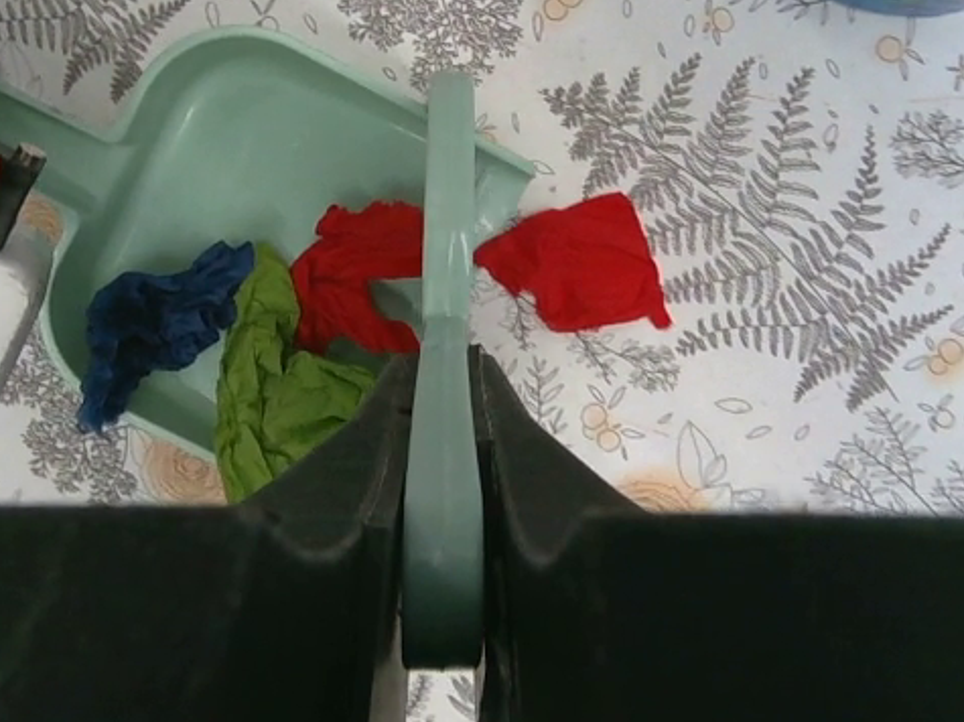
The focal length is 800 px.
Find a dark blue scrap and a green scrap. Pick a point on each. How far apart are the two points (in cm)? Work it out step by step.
Dark blue scrap: at (153, 321), depth: about 27.1 cm
Green scrap: at (287, 400), depth: about 26.4 cm
Difference across the image: about 5.4 cm
Depth difference = 27.1 - 26.4 = 0.7 cm
Distance = sqrt(difference across the image^2 + depth difference^2) = sqrt(5.4^2 + 0.7^2) = 5.4 cm
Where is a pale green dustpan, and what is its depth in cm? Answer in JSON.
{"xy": [246, 132], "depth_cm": 28.3}
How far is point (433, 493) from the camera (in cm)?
8.9
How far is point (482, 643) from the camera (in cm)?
8.5
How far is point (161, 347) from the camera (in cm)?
27.6
